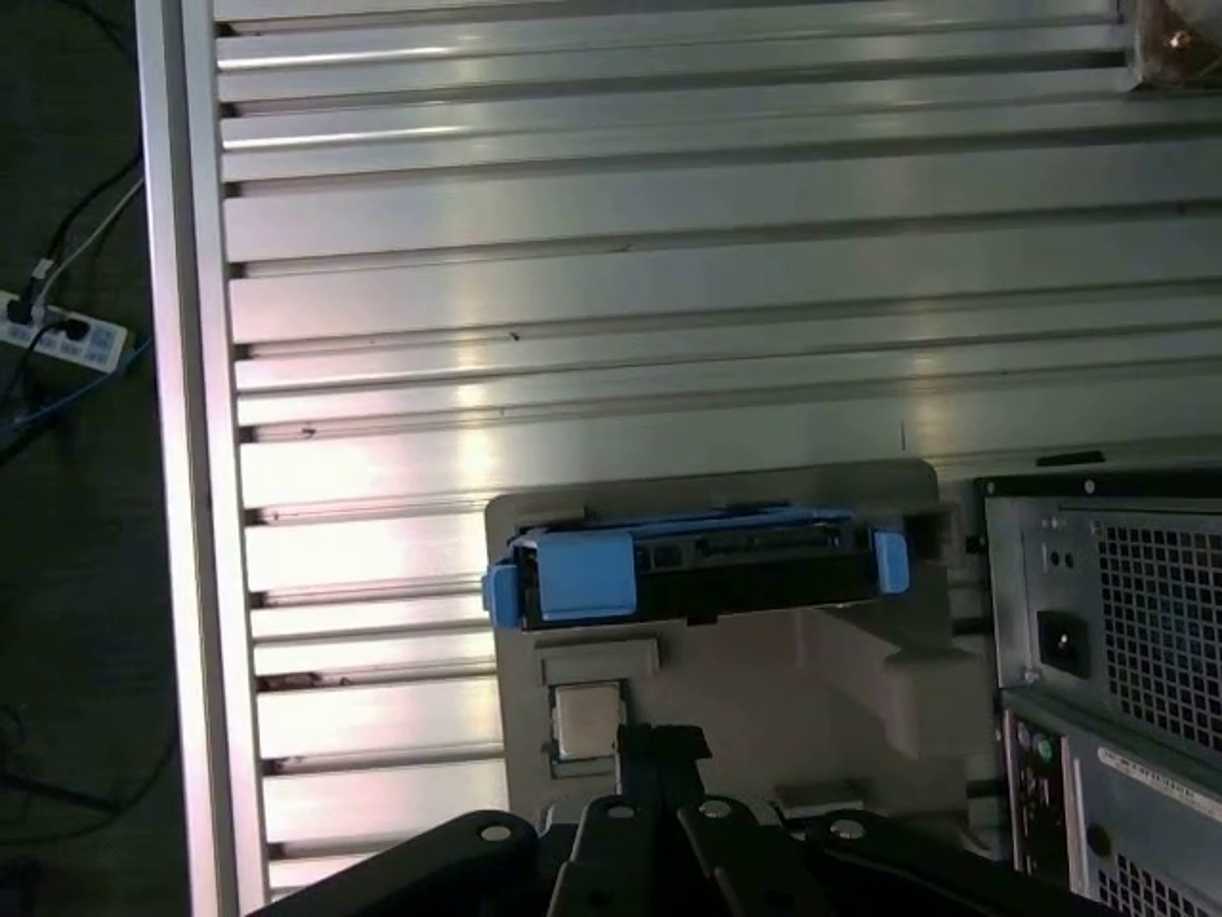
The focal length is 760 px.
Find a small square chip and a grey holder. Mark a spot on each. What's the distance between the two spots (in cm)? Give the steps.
Small square chip: pixel (587, 719), depth ≈ 34.6 cm
Grey holder: pixel (800, 688), depth ≈ 35.8 cm
Offset in the image plane ≈ 10.2 cm
Depth offset = 35.8 - 34.6 = 1.2 cm
Total distance = √(offset in the image plane² + depth offset²) = √(10.2² + 1.2²) = 10.3 cm
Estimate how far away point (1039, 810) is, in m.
0.332
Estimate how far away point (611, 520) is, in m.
0.358
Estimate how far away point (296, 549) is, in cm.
36.2
